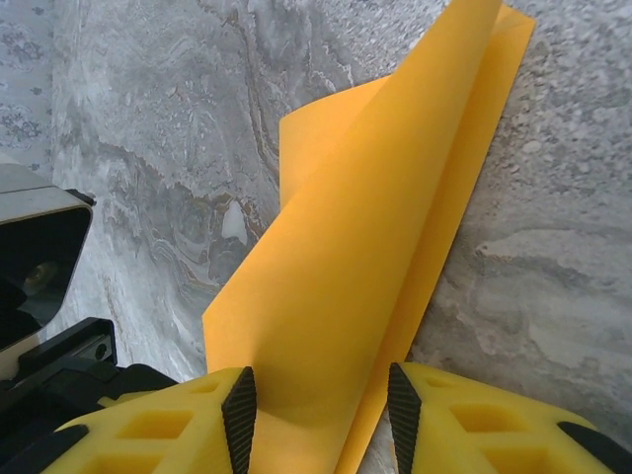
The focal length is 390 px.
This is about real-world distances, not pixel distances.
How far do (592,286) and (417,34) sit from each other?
73 mm

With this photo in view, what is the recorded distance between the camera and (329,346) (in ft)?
0.299

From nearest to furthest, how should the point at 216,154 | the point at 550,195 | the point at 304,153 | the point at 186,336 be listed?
the point at 550,195 < the point at 304,153 < the point at 216,154 < the point at 186,336

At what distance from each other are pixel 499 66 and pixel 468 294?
5.1 centimetres

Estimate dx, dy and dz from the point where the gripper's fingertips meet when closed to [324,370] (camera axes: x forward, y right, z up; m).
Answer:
(-0.001, 0.001, 0.003)

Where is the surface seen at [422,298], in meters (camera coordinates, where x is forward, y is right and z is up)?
(0.095, 0.026, -0.015)

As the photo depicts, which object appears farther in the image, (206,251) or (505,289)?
(206,251)

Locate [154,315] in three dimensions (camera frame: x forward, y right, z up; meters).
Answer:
(0.241, -0.102, -0.049)

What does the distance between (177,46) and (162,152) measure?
0.197 feet

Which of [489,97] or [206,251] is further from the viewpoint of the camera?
[206,251]

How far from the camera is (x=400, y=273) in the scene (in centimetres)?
8.8

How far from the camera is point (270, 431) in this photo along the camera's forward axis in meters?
0.099

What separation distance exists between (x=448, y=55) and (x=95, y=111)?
0.372 m

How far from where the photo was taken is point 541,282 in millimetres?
78

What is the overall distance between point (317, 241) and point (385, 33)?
0.213ft

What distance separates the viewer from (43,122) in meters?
0.595

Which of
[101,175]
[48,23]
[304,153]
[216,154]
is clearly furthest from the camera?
[48,23]

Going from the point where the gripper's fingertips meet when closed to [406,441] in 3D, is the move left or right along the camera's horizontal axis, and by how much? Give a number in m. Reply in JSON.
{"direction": "right", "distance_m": 0.017}

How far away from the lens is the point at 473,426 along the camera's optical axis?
72 millimetres

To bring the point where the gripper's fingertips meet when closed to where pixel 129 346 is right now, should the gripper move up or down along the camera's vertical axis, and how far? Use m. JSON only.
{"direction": "down", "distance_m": 0.044}

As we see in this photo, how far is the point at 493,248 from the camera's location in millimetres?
86

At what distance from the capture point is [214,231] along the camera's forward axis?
0.597ft

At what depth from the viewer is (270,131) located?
14.9cm

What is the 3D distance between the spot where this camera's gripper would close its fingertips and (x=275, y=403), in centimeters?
1.3

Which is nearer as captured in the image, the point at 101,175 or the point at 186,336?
the point at 186,336

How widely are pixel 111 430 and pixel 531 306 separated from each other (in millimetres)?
82

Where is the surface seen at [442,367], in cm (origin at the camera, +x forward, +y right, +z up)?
(9.5, 3.1, -3.2)
